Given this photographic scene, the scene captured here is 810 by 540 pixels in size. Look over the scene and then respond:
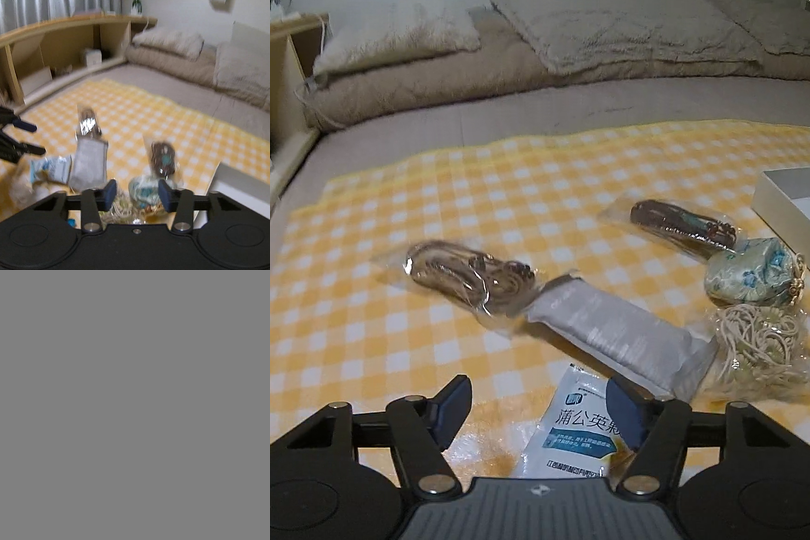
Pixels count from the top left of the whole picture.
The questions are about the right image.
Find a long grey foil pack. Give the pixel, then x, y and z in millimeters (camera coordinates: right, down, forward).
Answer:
[615, 335], at (52, 44, 232)

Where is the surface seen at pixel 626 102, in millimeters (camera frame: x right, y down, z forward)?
(168, -331, 608)

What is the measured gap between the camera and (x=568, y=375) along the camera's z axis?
0.228 metres

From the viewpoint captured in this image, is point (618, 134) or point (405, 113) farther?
point (405, 113)

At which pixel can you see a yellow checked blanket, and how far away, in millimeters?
(456, 186), 415 millimeters

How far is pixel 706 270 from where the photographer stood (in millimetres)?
286

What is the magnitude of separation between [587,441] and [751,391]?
0.435 ft

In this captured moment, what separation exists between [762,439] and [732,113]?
2.316 feet

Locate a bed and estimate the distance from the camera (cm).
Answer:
(587, 103), 61.7 cm

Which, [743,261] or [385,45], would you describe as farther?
[385,45]

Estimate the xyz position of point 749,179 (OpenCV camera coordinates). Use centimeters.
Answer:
(28.8, -13.1, 40.6)

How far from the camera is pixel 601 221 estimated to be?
36.2 cm

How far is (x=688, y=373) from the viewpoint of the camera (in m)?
0.215

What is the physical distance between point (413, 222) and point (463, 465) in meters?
0.269

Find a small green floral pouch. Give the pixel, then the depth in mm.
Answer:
(747,274), 251 mm

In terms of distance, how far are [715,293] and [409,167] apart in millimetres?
416

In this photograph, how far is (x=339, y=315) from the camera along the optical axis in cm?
27.4

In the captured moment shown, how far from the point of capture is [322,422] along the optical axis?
75 millimetres

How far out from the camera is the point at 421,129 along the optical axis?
0.573 metres

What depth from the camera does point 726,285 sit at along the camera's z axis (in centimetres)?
26.1

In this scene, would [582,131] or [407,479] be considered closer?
[407,479]
